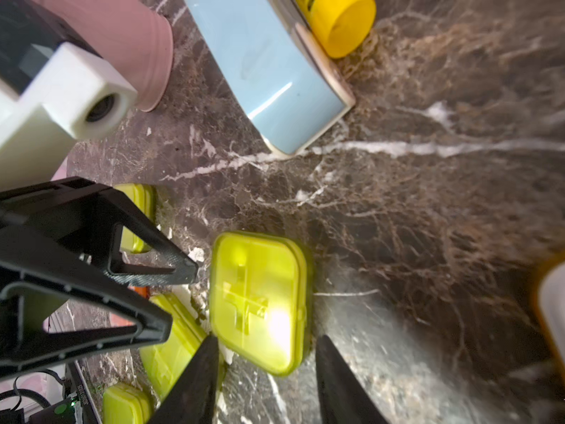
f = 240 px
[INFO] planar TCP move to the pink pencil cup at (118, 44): 0.124 m to the left / 0.117 m up
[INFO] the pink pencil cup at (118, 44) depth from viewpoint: 0.198 m
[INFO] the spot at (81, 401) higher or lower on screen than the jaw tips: lower
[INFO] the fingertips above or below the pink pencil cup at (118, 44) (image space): below
